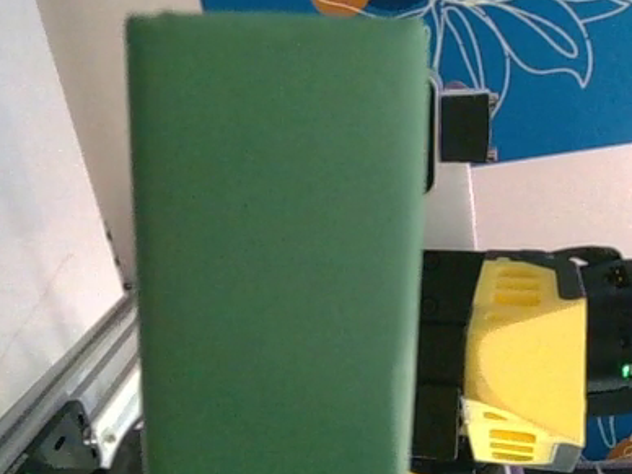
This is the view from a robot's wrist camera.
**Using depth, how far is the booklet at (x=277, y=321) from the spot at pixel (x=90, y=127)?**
67.5 centimeters

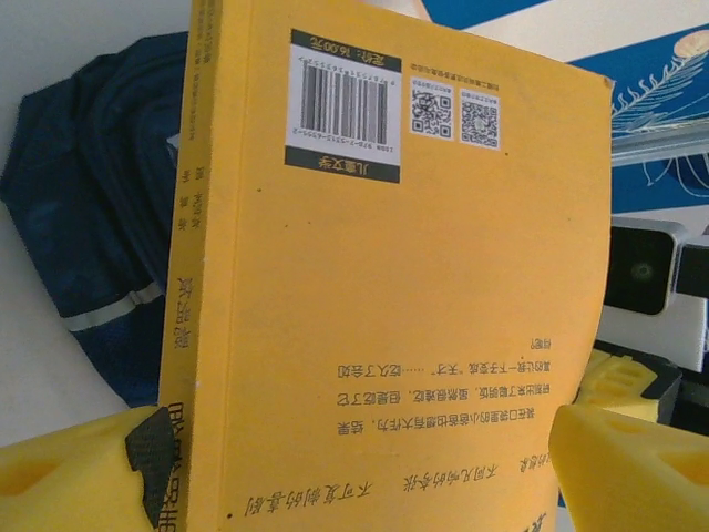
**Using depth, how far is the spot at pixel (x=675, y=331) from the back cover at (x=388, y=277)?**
15.9 centimeters

